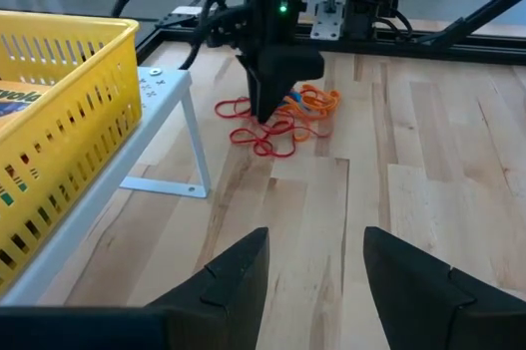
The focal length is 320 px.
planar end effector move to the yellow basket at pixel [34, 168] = left 11.1 cm and up 1.8 cm
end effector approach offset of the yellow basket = 2.4 cm
